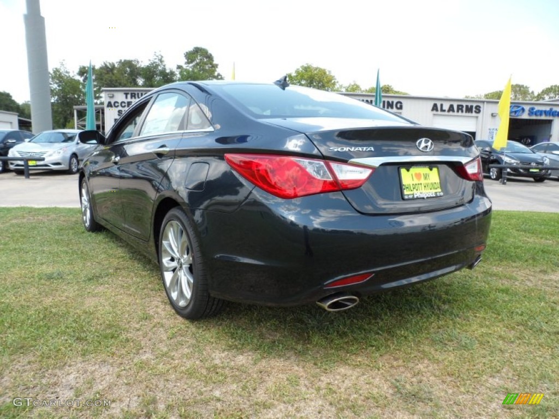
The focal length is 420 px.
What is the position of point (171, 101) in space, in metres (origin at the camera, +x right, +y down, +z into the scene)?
(-0.82, -0.82, 3.17)

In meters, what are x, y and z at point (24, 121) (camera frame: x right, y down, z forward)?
(-33.17, -11.48, 54.31)

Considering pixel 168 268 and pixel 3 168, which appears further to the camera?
pixel 3 168

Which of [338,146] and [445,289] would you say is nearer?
[338,146]

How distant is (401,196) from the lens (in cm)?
213

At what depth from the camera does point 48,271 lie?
344 cm

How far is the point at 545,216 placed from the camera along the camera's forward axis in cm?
654

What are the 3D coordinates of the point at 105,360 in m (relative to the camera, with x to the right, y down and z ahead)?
(-0.90, 0.78, 2.16)

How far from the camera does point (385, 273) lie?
6.82 ft

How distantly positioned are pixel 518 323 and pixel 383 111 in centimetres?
171

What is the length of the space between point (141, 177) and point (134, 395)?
1.65 metres

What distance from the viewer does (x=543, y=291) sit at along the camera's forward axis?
3.16m

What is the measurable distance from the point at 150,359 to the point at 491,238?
3.98 metres

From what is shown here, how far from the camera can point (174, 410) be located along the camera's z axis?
1.80 m

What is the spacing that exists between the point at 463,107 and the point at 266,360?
91.8 ft

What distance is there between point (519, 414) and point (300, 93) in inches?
93.9

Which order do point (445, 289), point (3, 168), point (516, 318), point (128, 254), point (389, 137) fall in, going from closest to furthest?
point (389, 137) < point (516, 318) < point (445, 289) < point (128, 254) < point (3, 168)

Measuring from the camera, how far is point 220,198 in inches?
86.4

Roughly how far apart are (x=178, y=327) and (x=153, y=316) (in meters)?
0.26

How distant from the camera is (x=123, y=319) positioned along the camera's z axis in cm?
262

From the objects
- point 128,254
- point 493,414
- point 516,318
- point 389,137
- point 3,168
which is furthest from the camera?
point 3,168

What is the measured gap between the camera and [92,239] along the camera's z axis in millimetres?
4562
